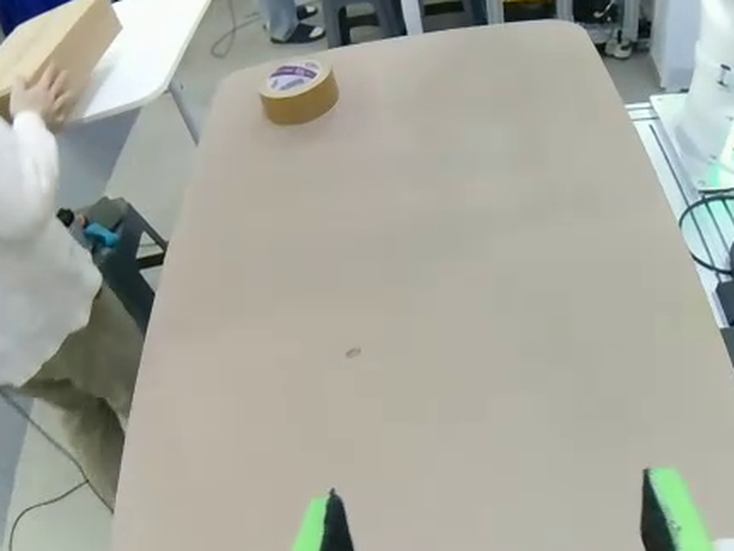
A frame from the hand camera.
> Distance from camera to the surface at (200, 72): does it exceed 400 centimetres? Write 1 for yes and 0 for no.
0
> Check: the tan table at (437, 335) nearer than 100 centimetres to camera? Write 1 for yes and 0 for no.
1
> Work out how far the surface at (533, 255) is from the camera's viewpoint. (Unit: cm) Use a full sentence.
Along the camera's viewing axis, the surface at (533, 255) is 62.1 centimetres out.
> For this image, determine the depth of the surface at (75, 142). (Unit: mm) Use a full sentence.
Looking through the camera, the surface at (75, 142) is about 2725 millimetres away.
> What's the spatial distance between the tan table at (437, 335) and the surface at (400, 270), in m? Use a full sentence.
A string stretched from the tan table at (437, 335) to the surface at (400, 270) would measure 0.093 metres.
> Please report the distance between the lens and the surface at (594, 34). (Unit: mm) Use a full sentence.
From where the picture was taken, the surface at (594, 34) is about 2448 millimetres away.
